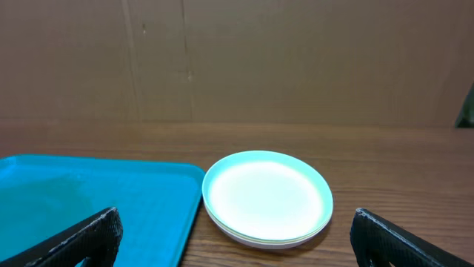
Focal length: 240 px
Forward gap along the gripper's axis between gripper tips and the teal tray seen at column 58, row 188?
Around 9.7 inches to go.

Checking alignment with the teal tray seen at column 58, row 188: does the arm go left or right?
The teal tray seen at column 58, row 188? left.

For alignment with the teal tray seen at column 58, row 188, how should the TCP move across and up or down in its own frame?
You'd move 11.6 inches to the left and 7.0 inches down.

